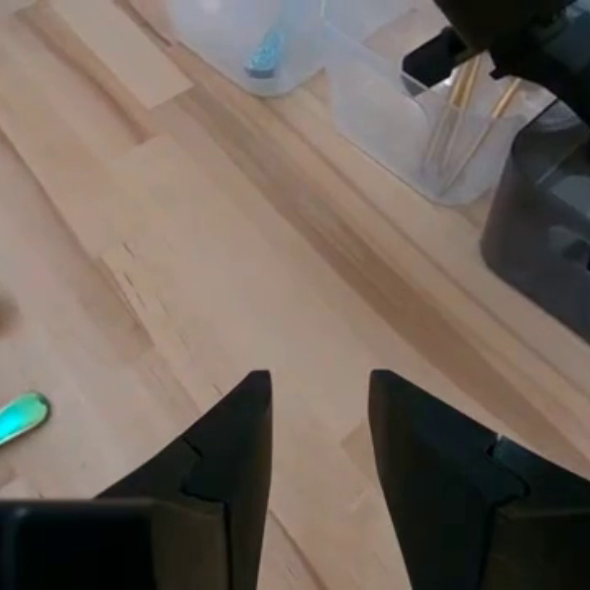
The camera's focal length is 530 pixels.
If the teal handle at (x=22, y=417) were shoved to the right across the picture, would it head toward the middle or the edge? the middle
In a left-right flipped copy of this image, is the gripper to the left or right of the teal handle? left
